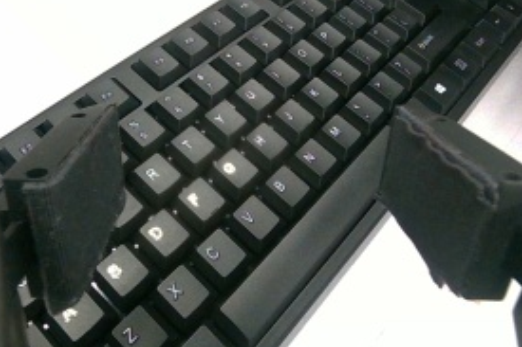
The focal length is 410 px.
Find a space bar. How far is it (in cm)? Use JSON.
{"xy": [249, 311], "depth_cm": 13.8}
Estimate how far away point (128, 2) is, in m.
0.230
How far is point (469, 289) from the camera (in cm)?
8.1
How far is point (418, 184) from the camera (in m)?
0.095
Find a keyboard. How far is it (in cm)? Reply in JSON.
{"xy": [257, 97], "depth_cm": 17.9}
